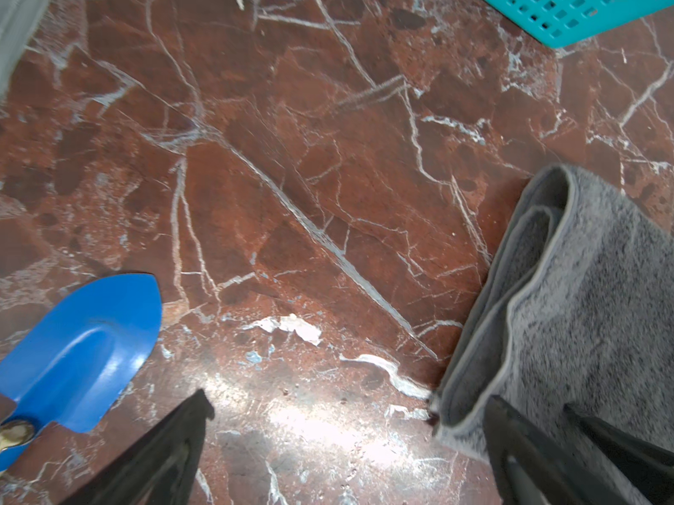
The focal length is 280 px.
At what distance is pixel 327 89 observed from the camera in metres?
0.206

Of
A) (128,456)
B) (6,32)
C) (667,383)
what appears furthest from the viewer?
(667,383)

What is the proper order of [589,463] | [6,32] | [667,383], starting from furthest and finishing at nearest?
1. [667,383]
2. [589,463]
3. [6,32]

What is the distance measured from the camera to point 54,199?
0.182 meters

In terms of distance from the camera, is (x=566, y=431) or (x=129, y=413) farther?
(x=566, y=431)

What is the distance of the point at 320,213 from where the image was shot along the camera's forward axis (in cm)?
20.6

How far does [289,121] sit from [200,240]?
9.9 cm

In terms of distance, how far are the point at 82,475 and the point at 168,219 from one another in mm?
163

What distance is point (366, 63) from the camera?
0.688 feet

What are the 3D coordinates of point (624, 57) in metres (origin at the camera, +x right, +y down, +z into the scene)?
(0.255, -0.163, 0.245)

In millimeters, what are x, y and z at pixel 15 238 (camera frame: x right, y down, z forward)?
(-197, -8, 179)

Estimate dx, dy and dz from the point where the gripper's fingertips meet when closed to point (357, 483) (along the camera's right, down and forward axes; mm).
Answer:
(14, 112, 119)

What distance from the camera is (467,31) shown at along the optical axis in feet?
0.728

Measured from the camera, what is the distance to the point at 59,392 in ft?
0.575

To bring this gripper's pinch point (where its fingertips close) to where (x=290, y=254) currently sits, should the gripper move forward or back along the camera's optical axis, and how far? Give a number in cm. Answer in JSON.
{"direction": "forward", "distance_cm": 10.9}

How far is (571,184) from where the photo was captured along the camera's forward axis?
196mm

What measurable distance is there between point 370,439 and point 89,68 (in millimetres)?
304

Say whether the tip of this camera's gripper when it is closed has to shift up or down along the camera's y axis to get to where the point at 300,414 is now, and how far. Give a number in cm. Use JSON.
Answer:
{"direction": "down", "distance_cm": 5.9}

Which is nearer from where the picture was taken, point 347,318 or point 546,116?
point 347,318

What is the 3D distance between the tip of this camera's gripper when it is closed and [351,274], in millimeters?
122

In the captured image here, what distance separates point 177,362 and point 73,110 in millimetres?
164

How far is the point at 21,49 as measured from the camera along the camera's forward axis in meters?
0.178

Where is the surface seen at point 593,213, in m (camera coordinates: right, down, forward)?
(0.189, -0.027, 0.204)

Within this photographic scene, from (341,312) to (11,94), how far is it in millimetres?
243

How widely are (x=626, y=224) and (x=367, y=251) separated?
206 millimetres

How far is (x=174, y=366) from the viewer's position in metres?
0.194
